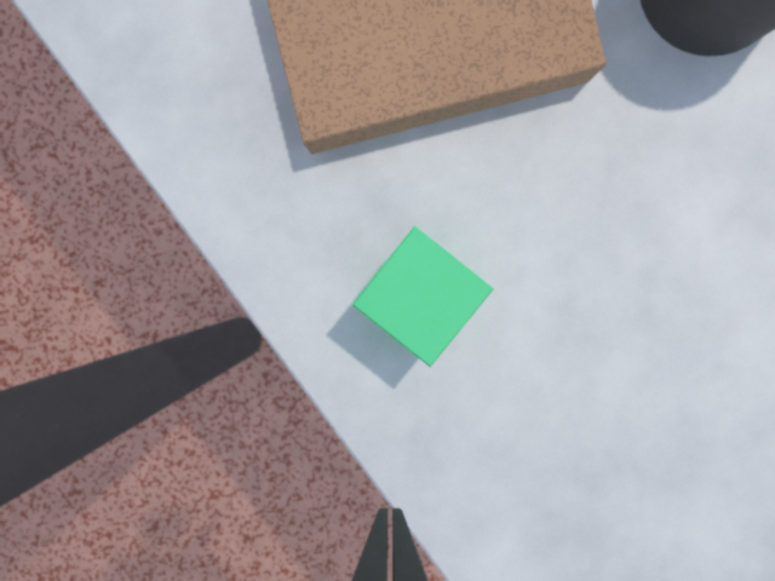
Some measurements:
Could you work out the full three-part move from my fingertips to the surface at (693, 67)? 159 mm right / 172 mm up / 139 mm forward
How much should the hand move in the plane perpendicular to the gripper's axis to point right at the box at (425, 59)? 17 mm right / 167 mm up
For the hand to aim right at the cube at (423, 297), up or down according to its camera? Up
